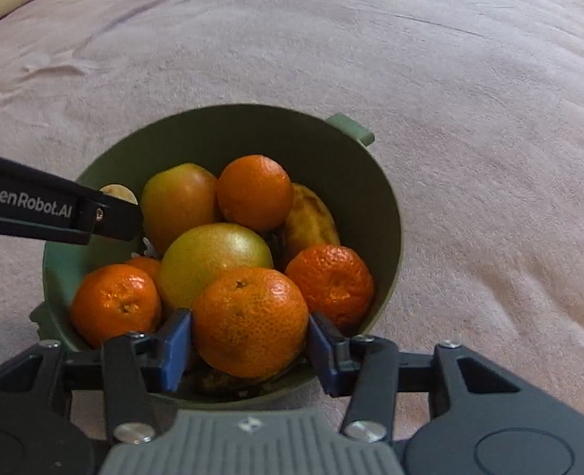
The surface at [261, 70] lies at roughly 42.4 cm from the camera.
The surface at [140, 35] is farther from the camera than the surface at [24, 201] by 42.0 cm.
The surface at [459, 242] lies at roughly 28.2 cm from the camera.
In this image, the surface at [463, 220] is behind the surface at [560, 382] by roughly 8.3 cm.
